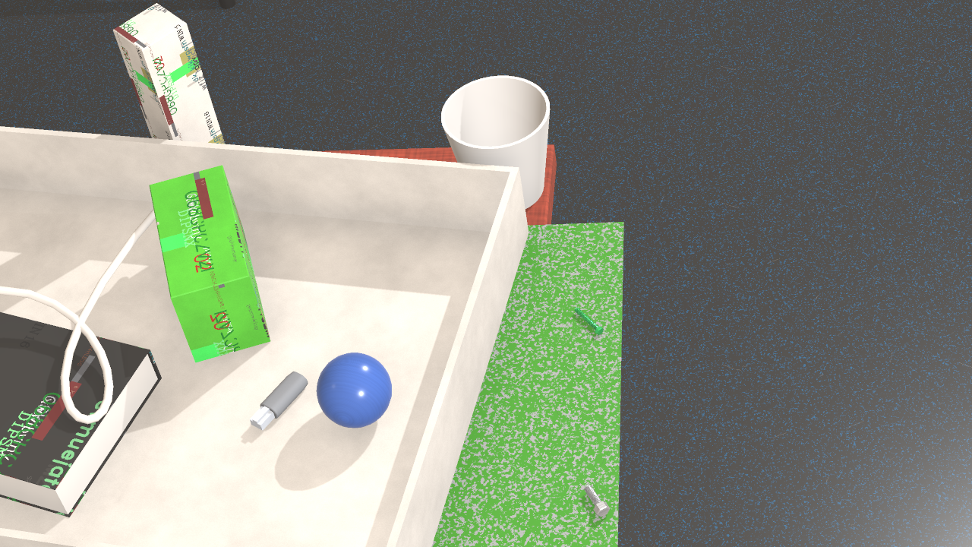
Prompt: How far is the spot at (657, 79) from where the picture was taken?
Response: 2.61 meters

Prompt: In the actual world, the box at pixel (208, 264) is how far from the spot at (195, 101)?
Response: 0.19 meters

Prompt: Need depth of the box at pixel (208, 264) from the camera.
Response: 1.30 meters

